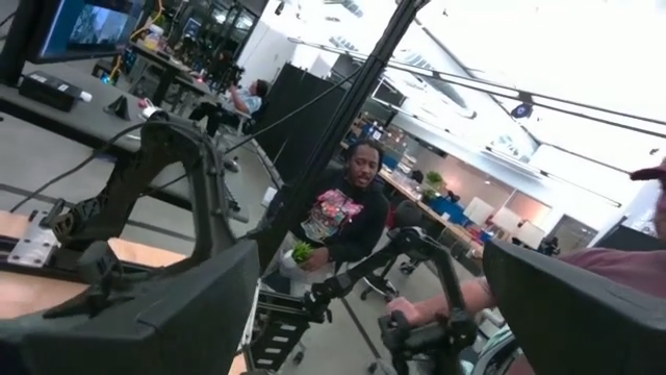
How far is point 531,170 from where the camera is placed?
484.6 cm

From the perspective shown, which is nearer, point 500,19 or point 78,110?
point 78,110

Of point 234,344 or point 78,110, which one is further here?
point 78,110

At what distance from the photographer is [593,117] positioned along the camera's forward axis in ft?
8.76

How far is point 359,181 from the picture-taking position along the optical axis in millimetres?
1708

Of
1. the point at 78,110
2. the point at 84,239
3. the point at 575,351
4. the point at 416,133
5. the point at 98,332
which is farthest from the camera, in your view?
the point at 416,133

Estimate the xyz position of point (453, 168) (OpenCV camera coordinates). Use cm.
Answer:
(180.0, -34.8, 516.1)

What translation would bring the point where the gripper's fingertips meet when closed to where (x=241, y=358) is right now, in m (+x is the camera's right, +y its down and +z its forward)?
(-0.211, 0.340, 0.607)

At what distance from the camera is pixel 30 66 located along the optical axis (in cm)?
103.4

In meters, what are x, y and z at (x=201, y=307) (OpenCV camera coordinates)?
(-0.029, 0.025, 0.072)

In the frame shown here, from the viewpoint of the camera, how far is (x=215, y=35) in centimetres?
454.9

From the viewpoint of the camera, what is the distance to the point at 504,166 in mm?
5007

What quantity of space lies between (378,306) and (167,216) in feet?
6.99

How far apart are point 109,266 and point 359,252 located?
1.34 metres

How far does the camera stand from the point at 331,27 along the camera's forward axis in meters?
4.96

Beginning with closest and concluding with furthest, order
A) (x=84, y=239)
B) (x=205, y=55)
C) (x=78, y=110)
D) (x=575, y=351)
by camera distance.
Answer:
(x=575, y=351) → (x=84, y=239) → (x=78, y=110) → (x=205, y=55)

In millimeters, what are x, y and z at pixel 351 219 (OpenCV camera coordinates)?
(78, 144, 1718)

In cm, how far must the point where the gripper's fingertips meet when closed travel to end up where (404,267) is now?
475.0

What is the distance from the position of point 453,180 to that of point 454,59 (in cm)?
176.1

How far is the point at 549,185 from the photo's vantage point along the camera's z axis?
15.684 feet

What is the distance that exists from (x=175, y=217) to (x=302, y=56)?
3323 mm

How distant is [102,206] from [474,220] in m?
3.93

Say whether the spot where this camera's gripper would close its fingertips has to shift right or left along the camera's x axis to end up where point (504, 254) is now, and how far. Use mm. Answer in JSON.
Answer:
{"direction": "right", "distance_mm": 37}

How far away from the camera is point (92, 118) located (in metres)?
1.03

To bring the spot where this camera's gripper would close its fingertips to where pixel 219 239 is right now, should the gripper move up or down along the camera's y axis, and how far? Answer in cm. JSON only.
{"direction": "down", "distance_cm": 5.0}

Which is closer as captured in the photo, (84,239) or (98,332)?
(98,332)

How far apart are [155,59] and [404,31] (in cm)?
323.4
